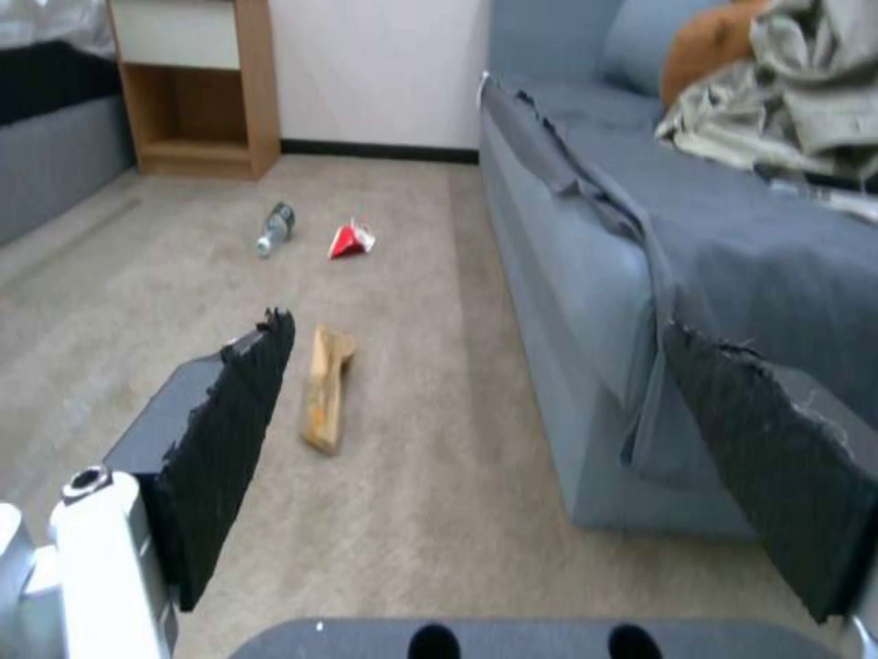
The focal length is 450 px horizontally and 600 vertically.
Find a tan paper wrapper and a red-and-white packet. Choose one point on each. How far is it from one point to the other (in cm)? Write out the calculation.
Tan paper wrapper: pixel (326, 399), depth: about 65.2 cm
Red-and-white packet: pixel (350, 240), depth: about 115.6 cm
Difference across the image: about 26.0 cm
Depth difference = 115.6 - 65.2 = 50.4 cm
Distance = sqrt(difference across the image^2 + depth difference^2) = sqrt(26.0^2 + 50.4^2) = 56.7 cm
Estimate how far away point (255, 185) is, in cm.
152.8
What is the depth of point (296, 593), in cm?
49.3
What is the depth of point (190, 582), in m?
0.07
